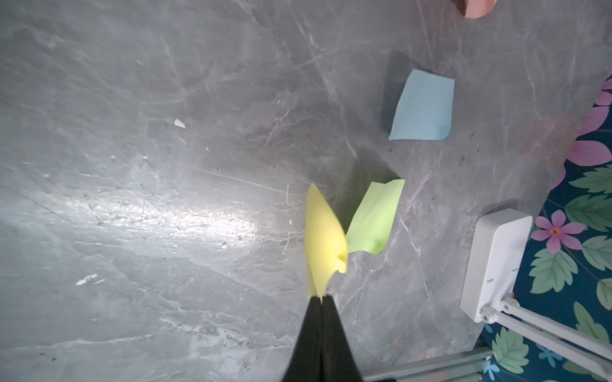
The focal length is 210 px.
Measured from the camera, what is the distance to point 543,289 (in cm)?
34.5

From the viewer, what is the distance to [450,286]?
0.921 feet

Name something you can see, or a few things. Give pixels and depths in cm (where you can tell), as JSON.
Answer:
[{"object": "thin yellow paper page", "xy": [323, 237]}, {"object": "loose pale green page", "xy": [376, 218], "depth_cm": 20.0}]

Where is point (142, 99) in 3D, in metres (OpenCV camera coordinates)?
(-0.101, -0.047, 0.124)

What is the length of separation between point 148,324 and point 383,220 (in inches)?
8.16

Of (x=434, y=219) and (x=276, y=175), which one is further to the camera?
(x=434, y=219)

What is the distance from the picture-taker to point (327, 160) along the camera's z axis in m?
0.174

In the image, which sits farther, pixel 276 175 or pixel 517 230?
pixel 517 230

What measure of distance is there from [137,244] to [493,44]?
326 mm

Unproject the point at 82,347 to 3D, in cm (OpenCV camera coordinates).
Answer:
(-16.5, 10.6, 15.2)

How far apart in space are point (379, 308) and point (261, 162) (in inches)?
8.09

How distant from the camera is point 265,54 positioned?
0.138 meters

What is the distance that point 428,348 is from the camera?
307 millimetres

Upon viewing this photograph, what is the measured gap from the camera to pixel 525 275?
367 mm

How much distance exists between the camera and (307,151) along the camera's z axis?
0.166m

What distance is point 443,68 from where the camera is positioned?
0.606ft

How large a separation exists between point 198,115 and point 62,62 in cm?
6.4

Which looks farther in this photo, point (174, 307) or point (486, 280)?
point (486, 280)
